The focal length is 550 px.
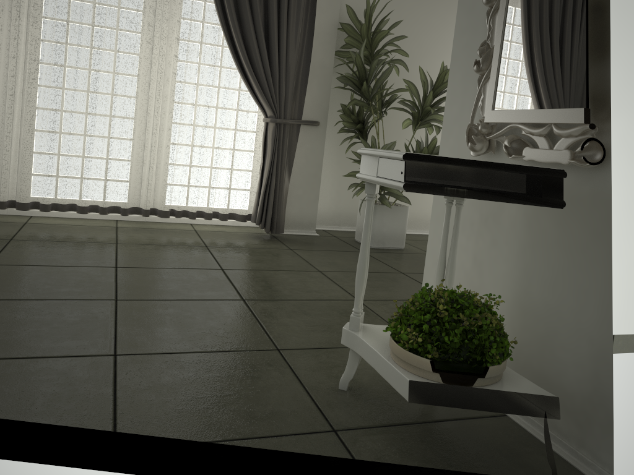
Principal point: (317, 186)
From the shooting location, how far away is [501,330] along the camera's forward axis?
1539 millimetres

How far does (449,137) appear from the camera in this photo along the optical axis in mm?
2230

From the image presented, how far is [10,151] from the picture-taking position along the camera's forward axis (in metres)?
3.80

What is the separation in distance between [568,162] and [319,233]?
11.1 ft

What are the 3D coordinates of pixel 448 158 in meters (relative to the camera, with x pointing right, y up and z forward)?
(0.46, 0.10, 1.92)

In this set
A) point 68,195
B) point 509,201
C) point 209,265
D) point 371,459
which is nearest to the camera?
point 371,459

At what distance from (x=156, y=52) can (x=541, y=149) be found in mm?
3213

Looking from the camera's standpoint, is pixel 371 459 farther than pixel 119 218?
No

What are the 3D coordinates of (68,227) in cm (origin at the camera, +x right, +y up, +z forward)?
(-179, -30, 393)

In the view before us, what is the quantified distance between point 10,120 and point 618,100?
373cm

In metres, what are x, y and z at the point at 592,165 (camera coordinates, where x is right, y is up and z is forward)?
(0.75, 0.06, 1.49)

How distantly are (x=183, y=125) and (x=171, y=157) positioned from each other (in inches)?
11.0

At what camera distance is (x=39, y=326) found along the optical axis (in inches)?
81.4

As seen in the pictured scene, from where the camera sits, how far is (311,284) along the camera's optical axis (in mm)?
3085

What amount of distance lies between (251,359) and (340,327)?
0.56 meters

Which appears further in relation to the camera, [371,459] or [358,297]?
[358,297]

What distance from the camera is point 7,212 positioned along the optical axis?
4.13 metres

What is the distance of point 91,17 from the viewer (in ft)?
12.9

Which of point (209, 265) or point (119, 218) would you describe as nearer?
point (209, 265)

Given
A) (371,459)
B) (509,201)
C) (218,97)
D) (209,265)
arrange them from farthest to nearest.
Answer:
(218,97)
(209,265)
(509,201)
(371,459)

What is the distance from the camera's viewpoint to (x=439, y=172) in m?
1.71

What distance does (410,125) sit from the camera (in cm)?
527

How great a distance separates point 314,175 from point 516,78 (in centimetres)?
298
